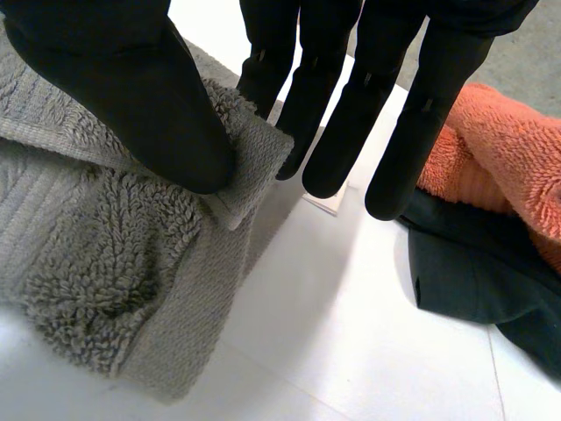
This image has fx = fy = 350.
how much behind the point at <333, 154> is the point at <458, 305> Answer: 5.5 centimetres
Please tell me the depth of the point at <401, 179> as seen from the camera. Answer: 12.5 centimetres
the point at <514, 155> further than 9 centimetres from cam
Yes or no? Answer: yes
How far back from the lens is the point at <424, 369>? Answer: 16.7 centimetres
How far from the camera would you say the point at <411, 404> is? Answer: 15.1 centimetres
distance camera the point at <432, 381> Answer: 16.4 centimetres
